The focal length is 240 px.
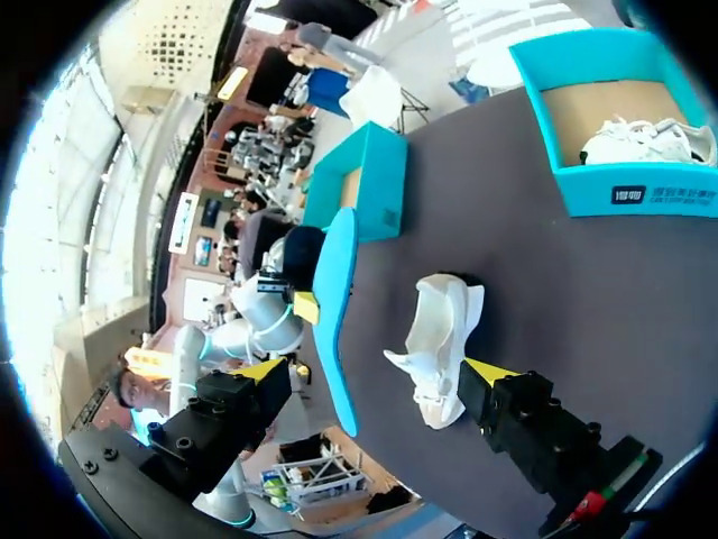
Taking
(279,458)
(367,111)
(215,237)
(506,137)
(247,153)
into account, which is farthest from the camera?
(215,237)

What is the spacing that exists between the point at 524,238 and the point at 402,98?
4.893 ft

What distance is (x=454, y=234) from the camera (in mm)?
465

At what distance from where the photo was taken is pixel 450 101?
1472 millimetres

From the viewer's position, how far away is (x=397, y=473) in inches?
18.26

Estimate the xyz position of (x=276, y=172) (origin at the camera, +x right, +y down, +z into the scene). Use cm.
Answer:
(-212.3, -225.1, 445.5)

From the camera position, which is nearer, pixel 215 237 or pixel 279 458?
pixel 279 458

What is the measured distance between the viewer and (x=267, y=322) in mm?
452

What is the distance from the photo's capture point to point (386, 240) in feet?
2.10

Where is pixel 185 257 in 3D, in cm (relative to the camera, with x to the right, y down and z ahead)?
(-542.2, -53.7, 517.7)

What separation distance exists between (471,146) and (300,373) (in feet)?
3.52

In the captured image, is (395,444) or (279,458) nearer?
(395,444)

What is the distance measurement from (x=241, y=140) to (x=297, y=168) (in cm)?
127.1

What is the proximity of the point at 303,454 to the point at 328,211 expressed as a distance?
2.72 meters

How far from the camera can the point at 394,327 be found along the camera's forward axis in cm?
57.1

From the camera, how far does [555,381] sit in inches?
10.16

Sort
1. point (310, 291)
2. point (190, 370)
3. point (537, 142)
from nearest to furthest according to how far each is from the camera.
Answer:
1. point (310, 291)
2. point (537, 142)
3. point (190, 370)

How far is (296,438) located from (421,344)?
983mm

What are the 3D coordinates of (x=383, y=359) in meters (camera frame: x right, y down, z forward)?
(0.022, 0.216, 0.585)

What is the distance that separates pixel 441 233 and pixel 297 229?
12.17 inches

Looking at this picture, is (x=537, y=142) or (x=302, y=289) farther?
(x=537, y=142)

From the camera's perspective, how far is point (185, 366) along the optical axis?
0.48m

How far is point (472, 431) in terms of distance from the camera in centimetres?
35.0
